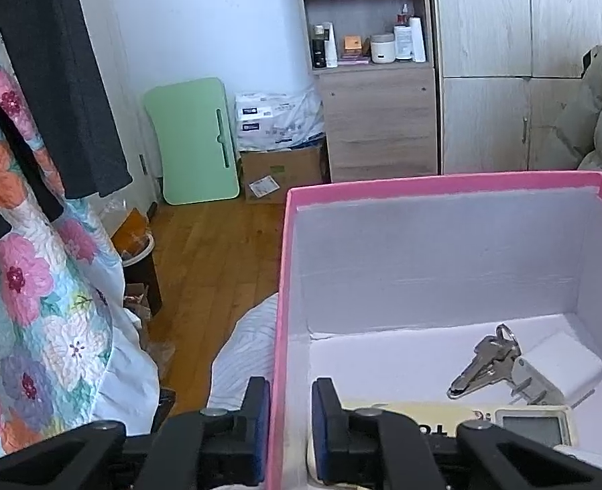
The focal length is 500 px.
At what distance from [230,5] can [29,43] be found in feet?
4.901

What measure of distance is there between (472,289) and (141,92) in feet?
7.338

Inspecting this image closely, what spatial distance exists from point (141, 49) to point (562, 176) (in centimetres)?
223.7

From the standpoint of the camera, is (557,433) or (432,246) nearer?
(557,433)

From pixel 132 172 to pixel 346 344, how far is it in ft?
6.833

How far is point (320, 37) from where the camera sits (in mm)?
1881

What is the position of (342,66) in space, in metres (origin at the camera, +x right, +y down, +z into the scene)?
(0.162, -0.692, 1.866)

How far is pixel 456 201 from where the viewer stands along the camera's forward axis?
290mm

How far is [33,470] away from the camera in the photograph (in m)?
0.068

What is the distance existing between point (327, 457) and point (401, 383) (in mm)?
213

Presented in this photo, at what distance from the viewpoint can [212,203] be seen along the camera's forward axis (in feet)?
7.880

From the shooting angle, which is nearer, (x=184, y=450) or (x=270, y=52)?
(x=184, y=450)

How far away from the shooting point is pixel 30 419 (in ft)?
2.478

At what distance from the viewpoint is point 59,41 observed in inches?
27.86

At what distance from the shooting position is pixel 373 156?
2.005 m

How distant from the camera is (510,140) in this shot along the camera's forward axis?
1.900 meters

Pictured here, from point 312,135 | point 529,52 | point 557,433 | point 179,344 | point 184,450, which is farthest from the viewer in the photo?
point 312,135

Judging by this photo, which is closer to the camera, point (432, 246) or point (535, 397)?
point (535, 397)

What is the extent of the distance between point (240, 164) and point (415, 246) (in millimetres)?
2022

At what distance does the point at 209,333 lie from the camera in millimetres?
1534

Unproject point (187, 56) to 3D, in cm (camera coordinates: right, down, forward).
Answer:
(-51.2, -86.9, 214.8)

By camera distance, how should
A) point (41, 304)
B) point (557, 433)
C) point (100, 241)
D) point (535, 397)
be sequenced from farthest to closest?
point (100, 241), point (41, 304), point (535, 397), point (557, 433)

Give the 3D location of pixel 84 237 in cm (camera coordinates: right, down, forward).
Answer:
(-47.2, -2.2, 102.9)
